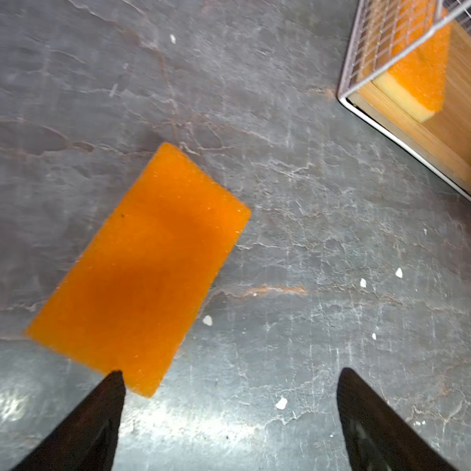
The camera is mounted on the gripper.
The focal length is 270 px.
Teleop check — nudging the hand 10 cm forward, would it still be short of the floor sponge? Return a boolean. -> false
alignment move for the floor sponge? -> left 4.6 cm, then up 0.8 cm
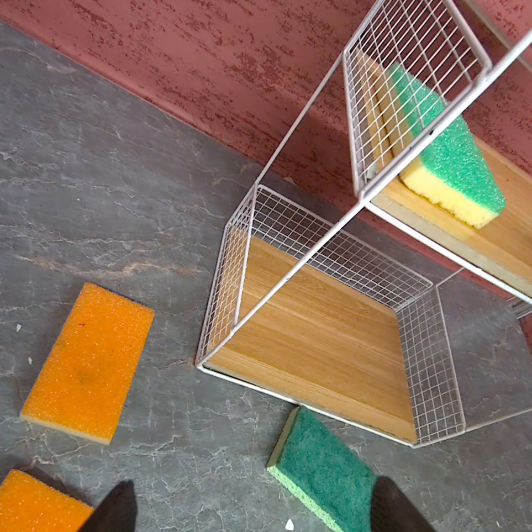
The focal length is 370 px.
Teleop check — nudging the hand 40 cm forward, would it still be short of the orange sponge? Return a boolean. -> false
